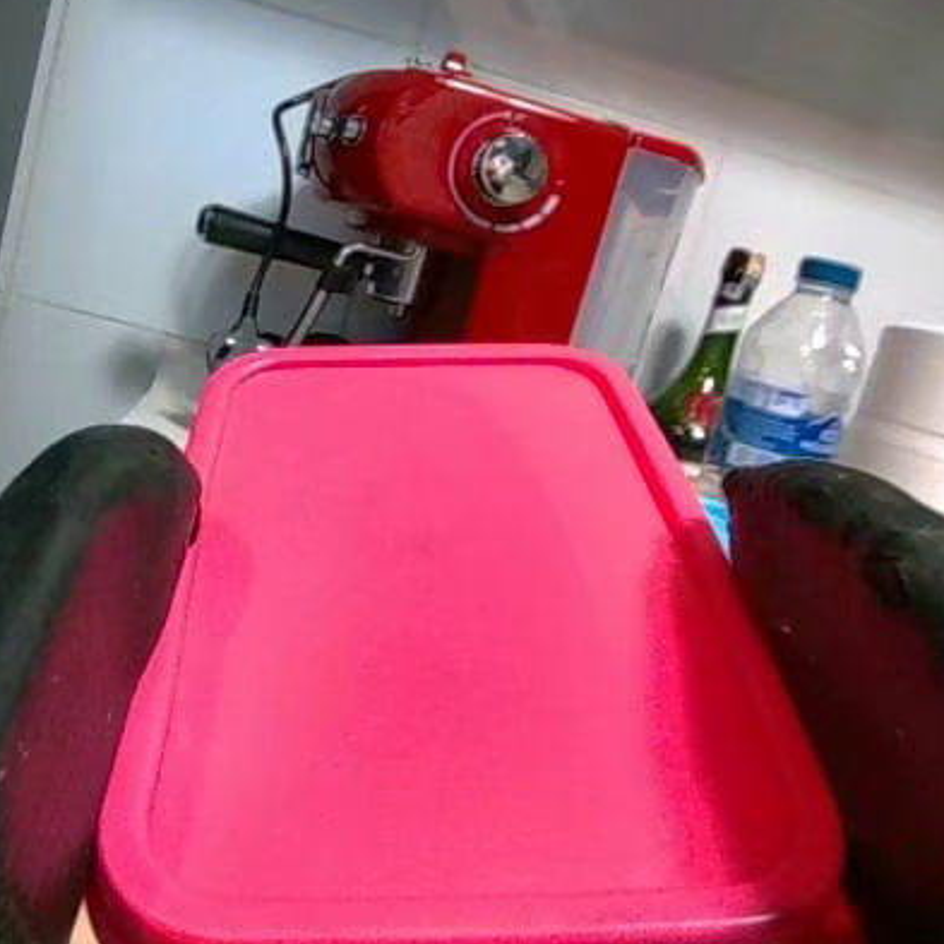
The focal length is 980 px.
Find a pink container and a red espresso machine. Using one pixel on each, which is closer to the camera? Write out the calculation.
Pink container: pixel (459, 729), depth ≈ 8.6 cm
Red espresso machine: pixel (517, 219), depth ≈ 59.6 cm
Compare the depths: 8.6 < 59.6
Answer: pink container
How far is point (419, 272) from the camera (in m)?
0.661
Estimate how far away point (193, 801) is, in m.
0.078
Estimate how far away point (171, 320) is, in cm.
80.4
